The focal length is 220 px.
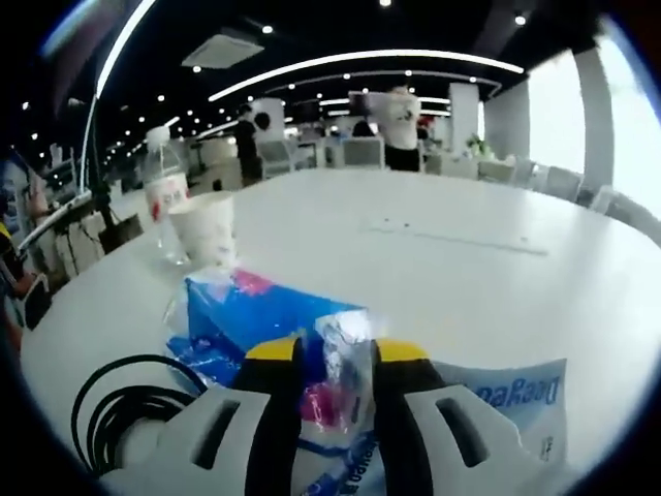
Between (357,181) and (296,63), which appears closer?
(357,181)

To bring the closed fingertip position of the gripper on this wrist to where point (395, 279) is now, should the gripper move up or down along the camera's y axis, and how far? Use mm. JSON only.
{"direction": "up", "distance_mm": 23}

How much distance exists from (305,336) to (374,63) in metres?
5.086

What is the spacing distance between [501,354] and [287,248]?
239 millimetres

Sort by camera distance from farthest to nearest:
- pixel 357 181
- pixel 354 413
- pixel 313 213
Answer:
pixel 357 181 → pixel 313 213 → pixel 354 413

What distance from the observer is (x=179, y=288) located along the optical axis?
18.1 cm

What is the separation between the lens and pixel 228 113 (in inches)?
162.76

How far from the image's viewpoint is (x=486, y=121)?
3858mm

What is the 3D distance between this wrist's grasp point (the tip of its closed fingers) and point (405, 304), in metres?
0.055

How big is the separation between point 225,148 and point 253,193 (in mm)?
4689

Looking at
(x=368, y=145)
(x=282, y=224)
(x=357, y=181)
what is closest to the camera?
(x=282, y=224)

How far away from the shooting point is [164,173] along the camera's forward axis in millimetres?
187

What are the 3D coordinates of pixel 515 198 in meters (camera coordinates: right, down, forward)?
(0.530, -0.131, 0.469)

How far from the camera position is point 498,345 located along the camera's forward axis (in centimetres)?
10.8

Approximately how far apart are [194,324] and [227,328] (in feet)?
0.099

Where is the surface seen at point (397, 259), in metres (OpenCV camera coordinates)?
(0.065, 0.017, 0.222)

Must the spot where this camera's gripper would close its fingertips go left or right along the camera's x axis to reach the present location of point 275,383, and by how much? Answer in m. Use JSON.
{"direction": "left", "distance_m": 0.033}

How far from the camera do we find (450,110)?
3958 mm

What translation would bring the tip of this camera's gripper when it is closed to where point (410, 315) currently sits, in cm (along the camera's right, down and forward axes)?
(4.5, -0.2, 2.2)

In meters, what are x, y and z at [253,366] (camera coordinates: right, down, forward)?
(-0.033, 0.050, 0.075)

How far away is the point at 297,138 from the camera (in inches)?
121.45

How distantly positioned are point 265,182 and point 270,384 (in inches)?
29.07

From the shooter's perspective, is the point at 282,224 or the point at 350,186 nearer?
the point at 282,224

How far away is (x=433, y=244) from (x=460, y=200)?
256 mm

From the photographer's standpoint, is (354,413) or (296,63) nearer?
(354,413)

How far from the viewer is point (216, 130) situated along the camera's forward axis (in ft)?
13.746

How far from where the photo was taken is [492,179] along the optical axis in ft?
7.668
